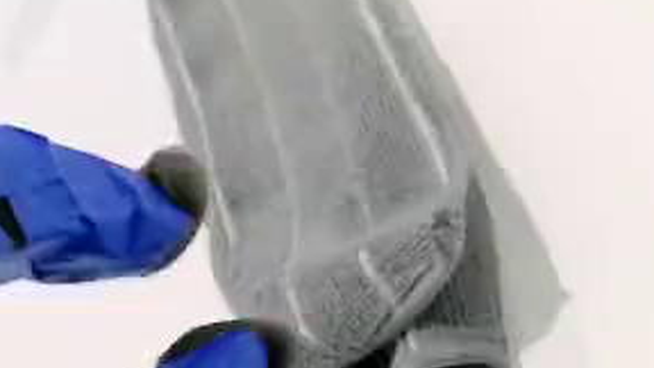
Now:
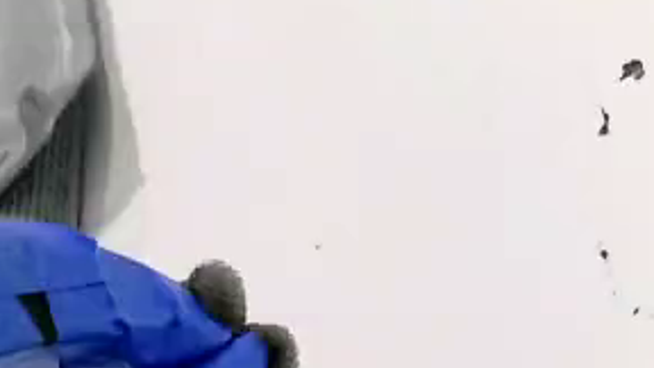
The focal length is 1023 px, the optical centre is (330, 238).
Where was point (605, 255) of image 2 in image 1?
out of view
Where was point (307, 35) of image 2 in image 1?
out of view
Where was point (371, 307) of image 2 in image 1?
out of view
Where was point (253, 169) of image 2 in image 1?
out of view
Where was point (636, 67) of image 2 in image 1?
out of view
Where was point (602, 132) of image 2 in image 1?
out of view
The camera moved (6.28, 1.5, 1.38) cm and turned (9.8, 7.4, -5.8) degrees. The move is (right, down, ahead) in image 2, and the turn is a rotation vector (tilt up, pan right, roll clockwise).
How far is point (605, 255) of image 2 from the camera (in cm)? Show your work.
Same point in image 1: out of view, so can't triangulate
Depth ≈ 14.2 cm
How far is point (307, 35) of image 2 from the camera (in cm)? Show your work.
Same point in image 1: out of view, so can't triangulate
Depth ≈ 21.3 cm
